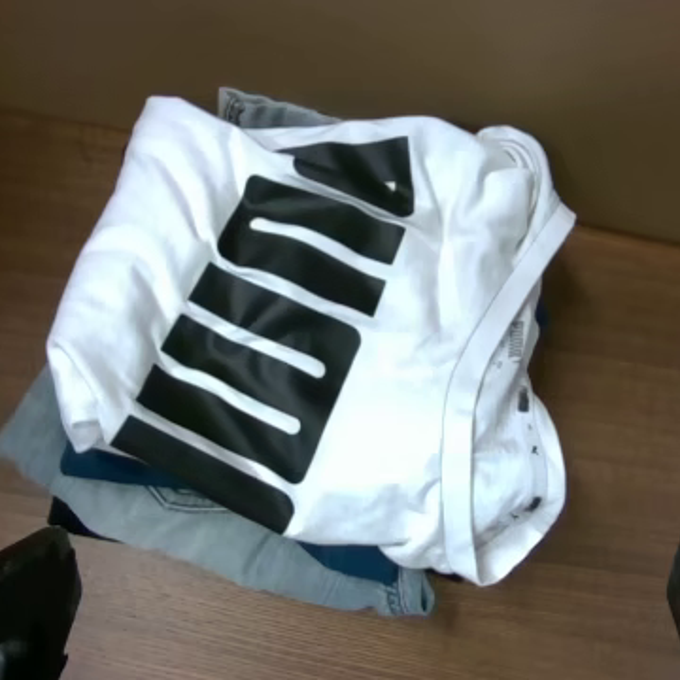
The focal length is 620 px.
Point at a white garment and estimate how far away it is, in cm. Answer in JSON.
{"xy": [405, 244], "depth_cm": 30.1}
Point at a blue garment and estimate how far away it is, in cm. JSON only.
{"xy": [359, 560], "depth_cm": 30.6}
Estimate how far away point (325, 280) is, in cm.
29.2
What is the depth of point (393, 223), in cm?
30.3
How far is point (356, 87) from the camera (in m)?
0.38
